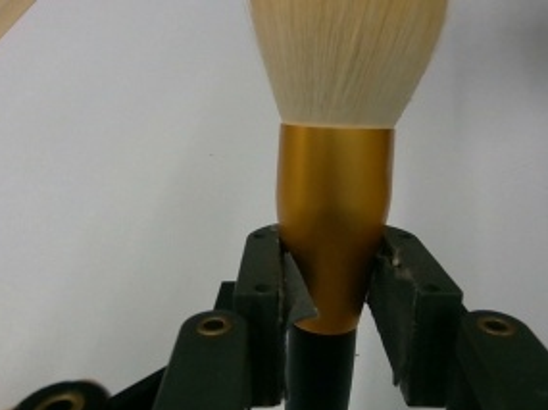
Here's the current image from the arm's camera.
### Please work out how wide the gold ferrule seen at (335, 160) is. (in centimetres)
2 centimetres.

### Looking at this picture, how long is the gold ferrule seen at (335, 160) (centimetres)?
4 centimetres.

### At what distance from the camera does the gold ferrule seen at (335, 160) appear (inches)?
3 inches.

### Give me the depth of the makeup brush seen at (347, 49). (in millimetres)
73 millimetres.

